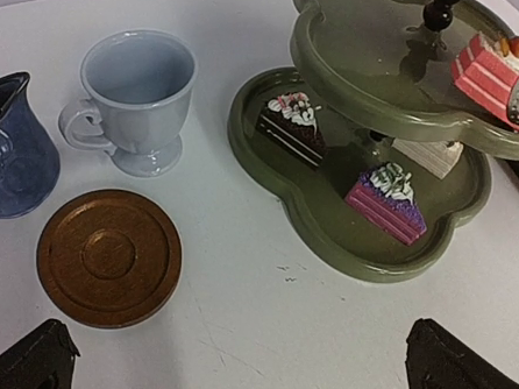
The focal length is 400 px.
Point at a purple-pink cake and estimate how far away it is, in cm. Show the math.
Position in the image: (388, 197)
Edge pixels: (377, 225), (410, 179)
Apparent span = √((410 − 377)² + (225 − 179)²) = 57 px
Actual span ≈ 4.7 cm
Distance = focal length × actual span / apparent span = 400 × 4.7 / 57 = 33.0 cm
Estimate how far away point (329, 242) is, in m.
0.300
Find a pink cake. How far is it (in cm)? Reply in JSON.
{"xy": [484, 75], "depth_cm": 20.3}
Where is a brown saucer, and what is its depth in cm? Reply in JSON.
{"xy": [108, 256], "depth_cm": 27.3}
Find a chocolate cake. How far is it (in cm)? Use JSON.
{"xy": [291, 121], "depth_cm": 34.1}
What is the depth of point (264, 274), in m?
0.289
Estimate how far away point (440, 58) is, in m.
0.274
